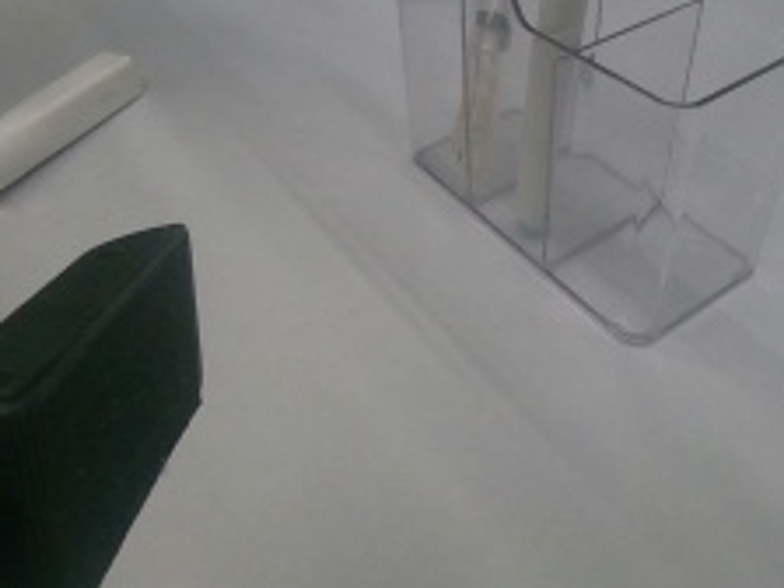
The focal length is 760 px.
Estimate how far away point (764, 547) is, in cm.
18.4
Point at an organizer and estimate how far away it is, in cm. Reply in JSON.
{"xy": [684, 82], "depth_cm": 23.7}
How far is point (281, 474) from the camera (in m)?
0.205
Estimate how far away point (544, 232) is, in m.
0.243
